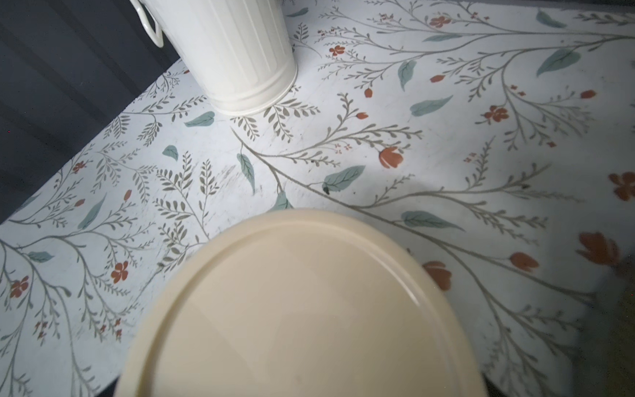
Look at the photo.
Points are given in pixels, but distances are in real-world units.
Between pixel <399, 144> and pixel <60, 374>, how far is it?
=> Estimated: 24.8 cm.
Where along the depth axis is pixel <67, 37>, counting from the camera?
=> Approximately 24.5 cm.
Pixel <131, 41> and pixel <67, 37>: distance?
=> Roughly 6.2 cm in a straight line.
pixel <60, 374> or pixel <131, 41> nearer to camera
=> Looks like pixel <60, 374>.
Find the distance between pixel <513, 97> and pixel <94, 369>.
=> It's about 30.5 cm.
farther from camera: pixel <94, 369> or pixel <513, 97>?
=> Pixel <513, 97> is farther.
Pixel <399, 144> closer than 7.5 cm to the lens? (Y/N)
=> N
